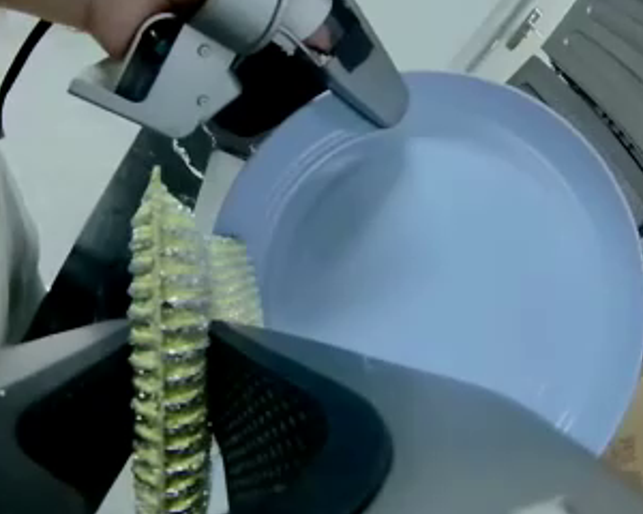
- Based on this photo, what's the distance between the scrubber at (163,268) and point (193,300)?
- 0.013 m
- which is deeper the scrubber at (163,268) or point (95,153)
- Point (95,153)
- whether point (427,249) is farther from the viewer than point (185,16)
Reply YES or NO.
- YES
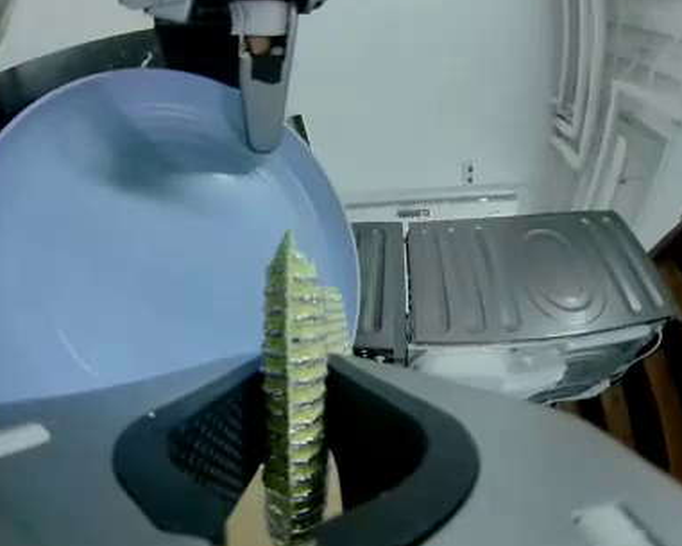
- Based on this photo, what's the distance between point (315,383) and the scrubber at (296,382)?
- 0.008 m
- which is deeper point (317,380) or point (385,335)
- Point (385,335)
- whether the scrubber at (296,382) is farther from the viewer than point (335,162)
Reply YES or NO.
- NO
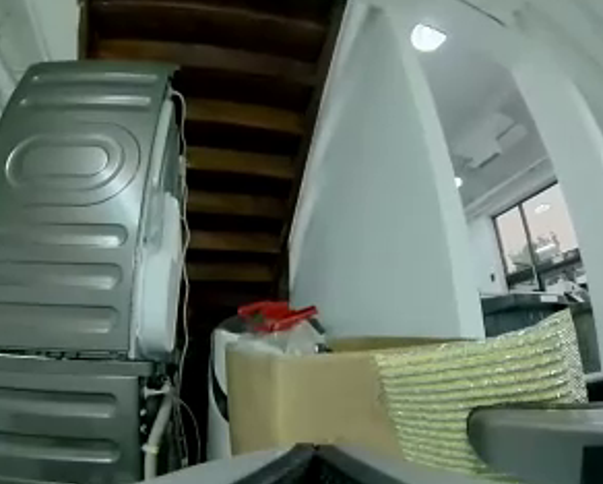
- Based on this photo, what's the distance between point (581,141) and the grey appliance at (67,313)?
- 1.965 m
- which is deeper point (213,402) or the grey appliance at (67,313)
- Point (213,402)
- whether point (308,71) is farther from the viewer than point (213,286)
Reply YES or NO.
- NO
